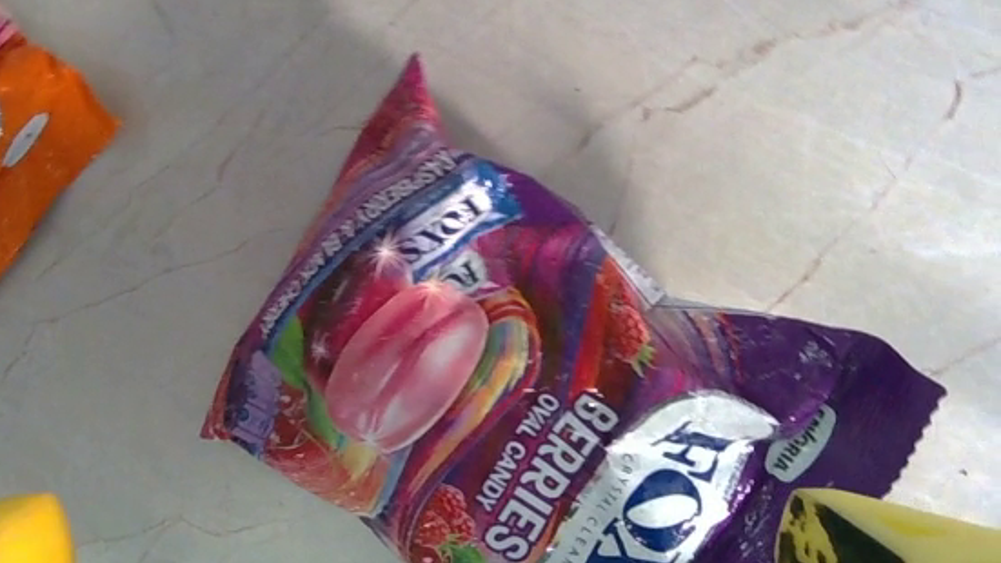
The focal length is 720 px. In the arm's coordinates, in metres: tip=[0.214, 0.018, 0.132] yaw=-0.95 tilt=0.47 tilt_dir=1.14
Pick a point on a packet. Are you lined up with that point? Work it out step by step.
Packet: at (578, 447)
Where the gripper would land: (509, 376)
Gap right in the image: about 0.017 m
Gap up in the image: about -0.019 m
Image right, in the arm's axes = (cos(yaw), sin(yaw)) = (cos(-0.95), sin(-0.95)) = (0.582, -0.813)
Image up, in the arm's axes = (-sin(yaw), cos(yaw)) = (0.813, 0.582)
Move = gap right * image right + gap up * image up = 0.017 * (0.582, -0.813) + (-0.019) * (0.813, 0.582) = (-0.006, -0.025) m
Target = tip + move = (0.214, 0.018) + (-0.006, -0.025) = (0.208, -0.007) m
Distance to move = sqrt((-0.006)^2 + (-0.025)^2) = 0.026 m
Lined up (within 0.02 m)? 0.026 >= 0.02, so no
